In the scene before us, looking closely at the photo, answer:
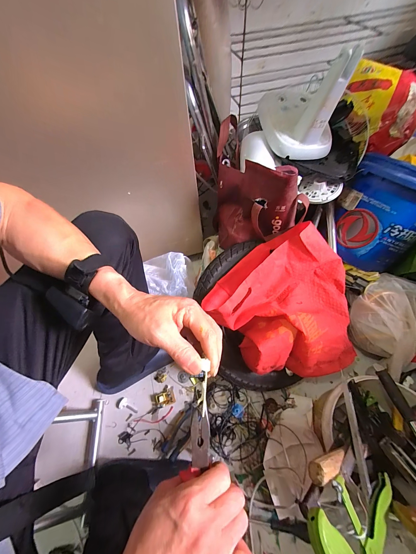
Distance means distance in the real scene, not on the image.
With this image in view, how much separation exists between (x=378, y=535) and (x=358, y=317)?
39.5 centimetres

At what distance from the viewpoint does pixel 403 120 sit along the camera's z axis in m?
0.724

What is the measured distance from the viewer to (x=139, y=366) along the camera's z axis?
599 millimetres

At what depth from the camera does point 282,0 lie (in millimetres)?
859

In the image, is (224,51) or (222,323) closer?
(222,323)

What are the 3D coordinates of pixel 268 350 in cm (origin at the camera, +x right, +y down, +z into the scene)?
(12.0, 14.8, 45.0)

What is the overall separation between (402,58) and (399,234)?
1060mm

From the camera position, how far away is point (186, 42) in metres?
0.460

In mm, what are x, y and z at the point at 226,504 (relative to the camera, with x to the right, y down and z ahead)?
(19, 234, 232)

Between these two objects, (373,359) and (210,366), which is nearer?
(210,366)

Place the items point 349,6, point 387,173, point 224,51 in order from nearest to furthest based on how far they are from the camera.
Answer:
point 387,173, point 224,51, point 349,6

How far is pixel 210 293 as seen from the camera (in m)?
0.538

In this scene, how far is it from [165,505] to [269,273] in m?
0.414

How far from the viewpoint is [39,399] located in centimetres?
32.7

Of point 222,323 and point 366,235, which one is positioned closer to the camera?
point 222,323

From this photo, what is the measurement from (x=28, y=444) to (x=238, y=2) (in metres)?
1.111

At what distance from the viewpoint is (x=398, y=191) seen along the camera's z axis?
0.557 metres

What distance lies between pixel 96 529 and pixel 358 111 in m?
1.347

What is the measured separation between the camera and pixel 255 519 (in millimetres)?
506

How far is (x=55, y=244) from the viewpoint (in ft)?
0.971

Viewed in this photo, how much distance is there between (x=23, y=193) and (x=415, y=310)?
33.37 inches

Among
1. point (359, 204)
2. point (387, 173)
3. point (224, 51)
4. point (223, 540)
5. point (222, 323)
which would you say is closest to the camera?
point (223, 540)

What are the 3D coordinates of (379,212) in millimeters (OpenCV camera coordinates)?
(443, -166, 583)
